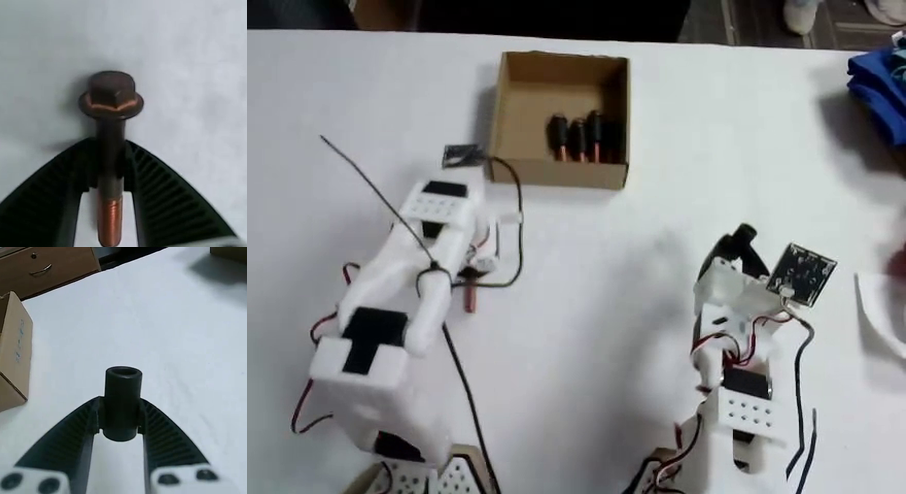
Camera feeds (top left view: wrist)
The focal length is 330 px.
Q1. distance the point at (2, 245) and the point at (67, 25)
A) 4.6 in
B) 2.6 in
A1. B

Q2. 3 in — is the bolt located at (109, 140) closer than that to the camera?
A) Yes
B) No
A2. B

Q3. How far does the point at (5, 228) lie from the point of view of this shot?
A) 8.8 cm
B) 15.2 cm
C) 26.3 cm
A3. A

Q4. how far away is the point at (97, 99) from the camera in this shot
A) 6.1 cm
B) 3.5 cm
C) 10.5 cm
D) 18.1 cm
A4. C

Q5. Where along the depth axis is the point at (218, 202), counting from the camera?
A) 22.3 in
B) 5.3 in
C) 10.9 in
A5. B

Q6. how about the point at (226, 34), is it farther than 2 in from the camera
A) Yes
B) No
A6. A

